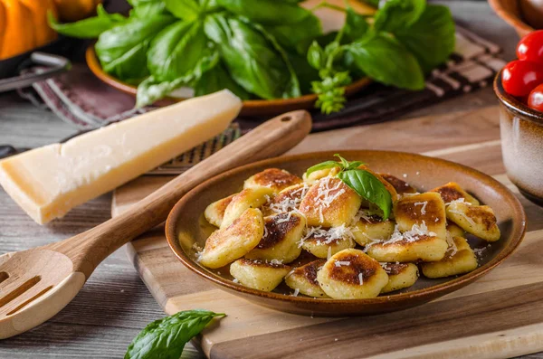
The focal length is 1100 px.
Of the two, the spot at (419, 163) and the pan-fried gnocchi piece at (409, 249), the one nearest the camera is the pan-fried gnocchi piece at (409, 249).
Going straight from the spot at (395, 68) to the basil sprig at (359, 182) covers 31.8 centimetres.
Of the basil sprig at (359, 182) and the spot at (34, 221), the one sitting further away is the spot at (34, 221).
